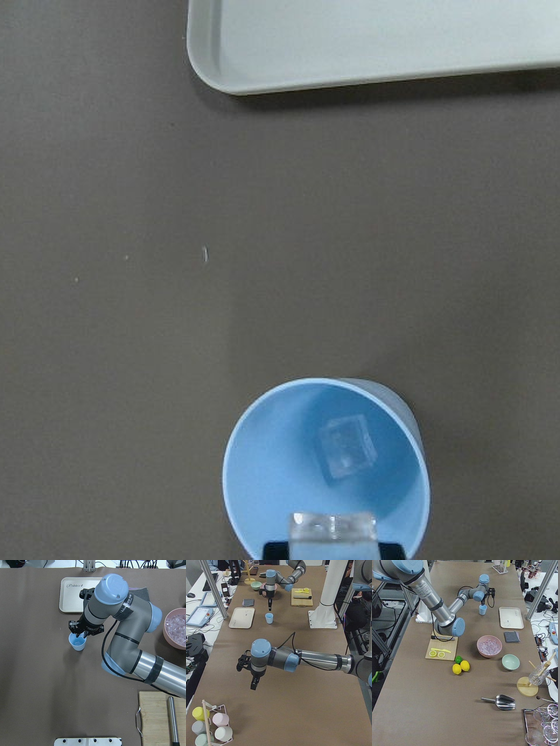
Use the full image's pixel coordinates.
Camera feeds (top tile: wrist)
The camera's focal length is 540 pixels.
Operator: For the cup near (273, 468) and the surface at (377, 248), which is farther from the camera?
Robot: The surface at (377, 248)
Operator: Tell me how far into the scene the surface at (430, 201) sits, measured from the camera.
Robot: 26.7 centimetres
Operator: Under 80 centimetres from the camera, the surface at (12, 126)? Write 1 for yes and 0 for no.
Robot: 1
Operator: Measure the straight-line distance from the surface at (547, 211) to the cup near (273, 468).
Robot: 17.1 centimetres
